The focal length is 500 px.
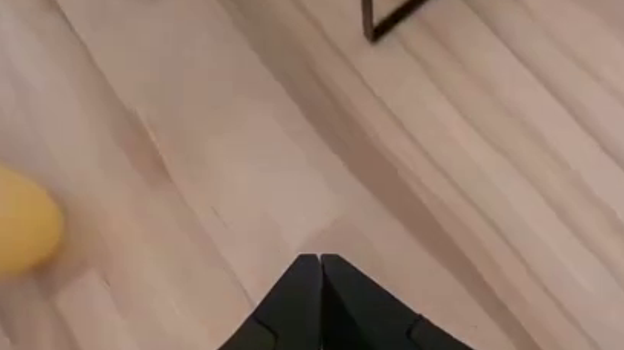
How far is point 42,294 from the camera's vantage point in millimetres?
381

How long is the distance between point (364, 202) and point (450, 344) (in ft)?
0.97

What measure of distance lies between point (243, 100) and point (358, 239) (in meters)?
0.14

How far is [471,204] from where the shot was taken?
0.35m

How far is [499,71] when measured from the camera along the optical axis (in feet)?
1.21

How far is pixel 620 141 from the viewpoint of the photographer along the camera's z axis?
348 millimetres

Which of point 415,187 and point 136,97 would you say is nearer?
point 415,187

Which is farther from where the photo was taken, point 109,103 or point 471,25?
point 109,103

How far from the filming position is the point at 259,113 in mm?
387

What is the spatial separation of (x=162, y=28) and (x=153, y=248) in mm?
186

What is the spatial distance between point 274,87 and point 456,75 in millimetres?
137

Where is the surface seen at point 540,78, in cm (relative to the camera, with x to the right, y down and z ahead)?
(16.2, -6.8, 36.3)

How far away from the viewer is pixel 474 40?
0.38m

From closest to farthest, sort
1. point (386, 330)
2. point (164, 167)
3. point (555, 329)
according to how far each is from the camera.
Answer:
point (386, 330) < point (555, 329) < point (164, 167)

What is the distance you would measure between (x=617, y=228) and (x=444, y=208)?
0.11 metres

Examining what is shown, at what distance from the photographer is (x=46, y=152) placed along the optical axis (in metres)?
0.41

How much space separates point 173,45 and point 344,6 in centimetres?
14.4

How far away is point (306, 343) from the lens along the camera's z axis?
2.60 inches

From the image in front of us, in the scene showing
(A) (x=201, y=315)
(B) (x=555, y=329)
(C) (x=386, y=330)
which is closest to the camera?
(C) (x=386, y=330)

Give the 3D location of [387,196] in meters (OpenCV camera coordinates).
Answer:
(0.054, 0.016, 0.361)

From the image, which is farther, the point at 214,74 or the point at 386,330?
the point at 214,74

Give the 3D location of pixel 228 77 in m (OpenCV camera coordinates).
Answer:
(-0.068, -0.079, 0.397)

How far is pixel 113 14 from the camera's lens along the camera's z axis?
16.73 inches
